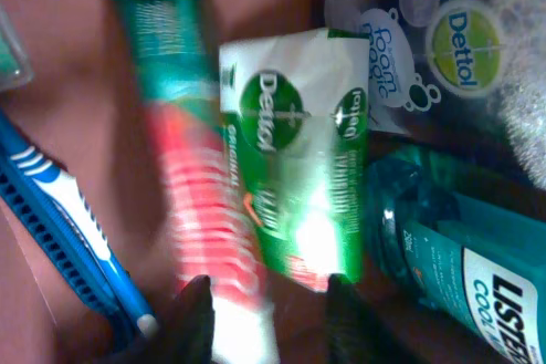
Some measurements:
Relative to the jaws, the side-to-side position of the mouthwash bottle located at (526,280) is 7.2 cm to the right.
The z-distance from the camera to the mouthwash bottle located at (526,280) is 9.9 cm.
